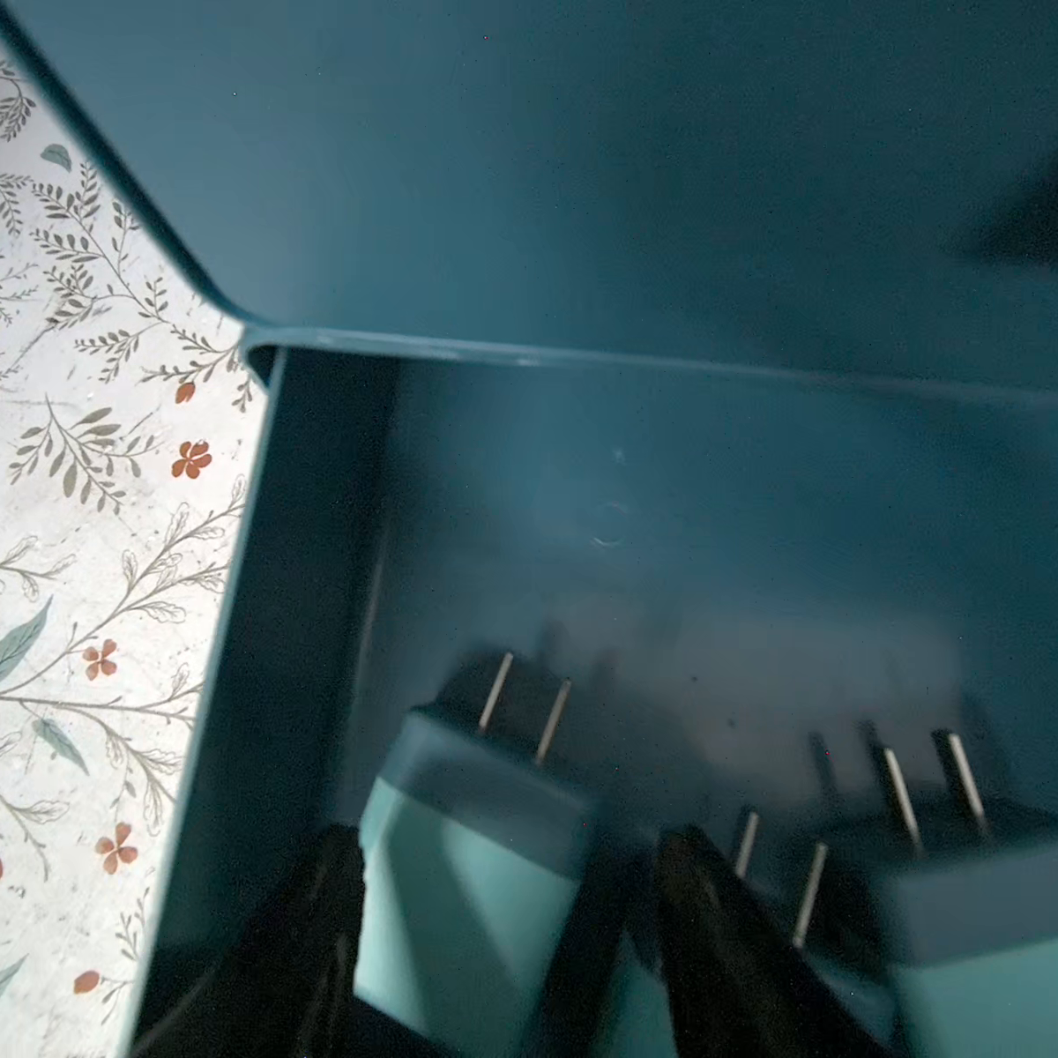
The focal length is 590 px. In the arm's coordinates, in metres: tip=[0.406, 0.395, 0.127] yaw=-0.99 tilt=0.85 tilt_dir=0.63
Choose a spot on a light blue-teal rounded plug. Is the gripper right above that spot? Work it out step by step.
Light blue-teal rounded plug: pixel (475, 877)
Spot straight below the gripper: (524, 854)
Gap right in the image ≈ -0.008 m
Gap up in the image ≈ -0.003 m
Image right, in the arm's axes = (cos(yaw), sin(yaw)) = (cos(-0.99), sin(-0.99)) = (0.549, -0.836)
Image up, in the arm's axes = (-sin(yaw), cos(yaw)) = (0.836, 0.549)
Move = gap right * image right + gap up * image up = -0.008 * (0.549, -0.836) + (-0.003) * (0.836, 0.549) = (-0.007, 0.005) m
Target = tip + move = (0.406, 0.395) + (-0.007, 0.005) = (0.399, 0.400) m
Length of the move = sqrt((-0.007)^2 + 0.005^2) = 0.009 m
Lined up (within 0.02 m)? 0.009 < 0.02, so yes
